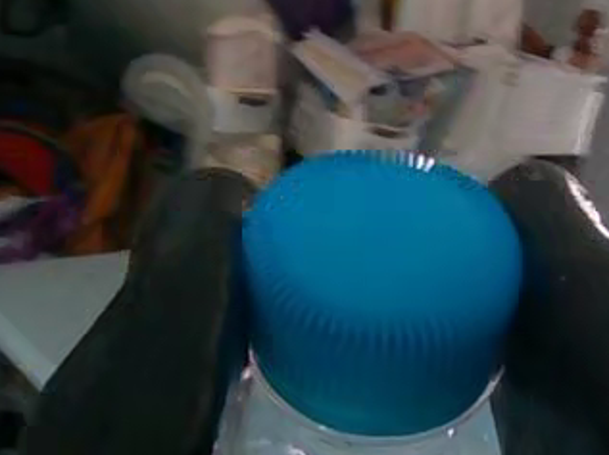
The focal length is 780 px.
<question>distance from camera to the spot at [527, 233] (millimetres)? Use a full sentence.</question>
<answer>The distance between the lens and the spot at [527, 233] is 80 millimetres.</answer>
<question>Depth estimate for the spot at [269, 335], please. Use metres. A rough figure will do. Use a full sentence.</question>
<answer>The depth of the spot at [269, 335] is 0.08 metres.</answer>
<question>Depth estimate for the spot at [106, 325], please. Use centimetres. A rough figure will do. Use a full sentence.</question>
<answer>Measured from the camera, the spot at [106, 325] is 7 centimetres away.</answer>
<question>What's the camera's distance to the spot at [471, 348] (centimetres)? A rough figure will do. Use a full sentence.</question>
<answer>The camera is separated from the spot at [471, 348] by 7 centimetres.</answer>
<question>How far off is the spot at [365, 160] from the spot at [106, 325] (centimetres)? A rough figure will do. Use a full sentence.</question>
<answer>The straight-line distance between the spot at [106, 325] and the spot at [365, 160] is 3 centimetres.</answer>
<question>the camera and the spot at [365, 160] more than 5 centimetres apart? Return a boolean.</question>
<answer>true</answer>
